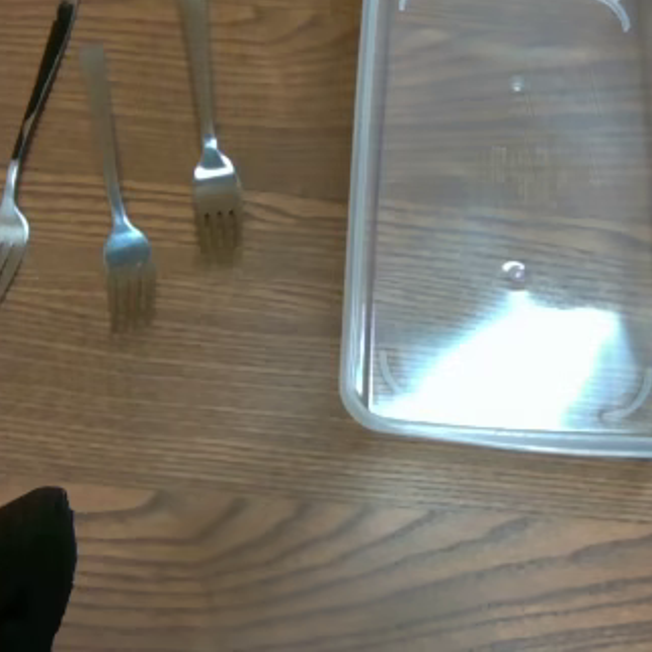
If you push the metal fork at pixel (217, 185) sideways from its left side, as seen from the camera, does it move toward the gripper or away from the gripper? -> toward the gripper
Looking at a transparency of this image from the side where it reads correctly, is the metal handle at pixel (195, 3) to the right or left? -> left
